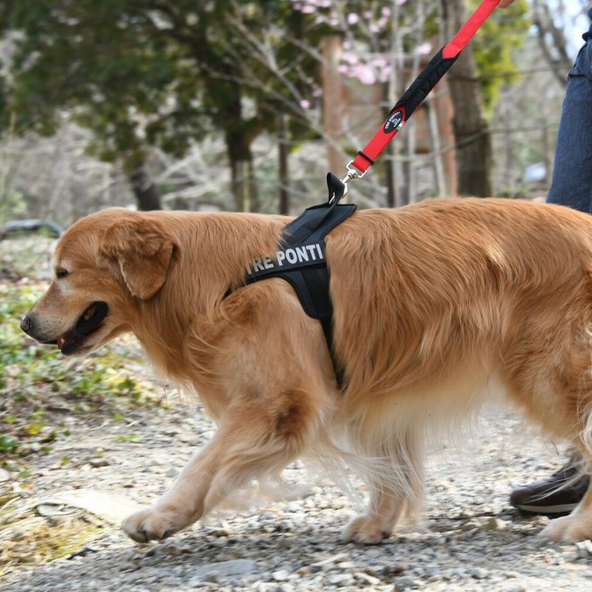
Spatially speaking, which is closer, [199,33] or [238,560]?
[238,560]

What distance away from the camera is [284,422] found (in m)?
3.21

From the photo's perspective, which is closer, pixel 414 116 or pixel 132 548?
pixel 132 548

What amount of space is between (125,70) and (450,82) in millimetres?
6074

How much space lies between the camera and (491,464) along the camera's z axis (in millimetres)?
4594

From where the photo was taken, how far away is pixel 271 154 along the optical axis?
65.2 feet

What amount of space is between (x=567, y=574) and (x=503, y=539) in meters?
0.47

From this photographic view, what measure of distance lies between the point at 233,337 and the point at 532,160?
18342 mm

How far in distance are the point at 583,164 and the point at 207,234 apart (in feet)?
5.60

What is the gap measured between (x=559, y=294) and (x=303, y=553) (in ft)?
4.66

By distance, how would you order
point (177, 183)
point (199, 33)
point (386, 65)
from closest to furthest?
point (386, 65)
point (199, 33)
point (177, 183)

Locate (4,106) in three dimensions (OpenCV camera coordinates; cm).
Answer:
(-471, -306, 1359)

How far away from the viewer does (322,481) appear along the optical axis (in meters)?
4.27

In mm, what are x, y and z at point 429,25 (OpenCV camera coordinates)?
(2067, -4189, 13008)

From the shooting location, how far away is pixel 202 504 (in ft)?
10.5

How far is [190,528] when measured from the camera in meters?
3.74

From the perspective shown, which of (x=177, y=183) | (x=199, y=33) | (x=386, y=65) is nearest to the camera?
(x=386, y=65)

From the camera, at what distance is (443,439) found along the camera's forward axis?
3666 millimetres

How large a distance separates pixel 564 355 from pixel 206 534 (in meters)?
1.68

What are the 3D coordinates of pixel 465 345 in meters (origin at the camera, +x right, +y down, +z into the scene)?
(0.67, 0.19, 3.32)

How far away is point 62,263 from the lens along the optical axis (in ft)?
11.7

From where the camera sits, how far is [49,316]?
3.56m

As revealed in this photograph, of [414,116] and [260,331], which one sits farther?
[414,116]
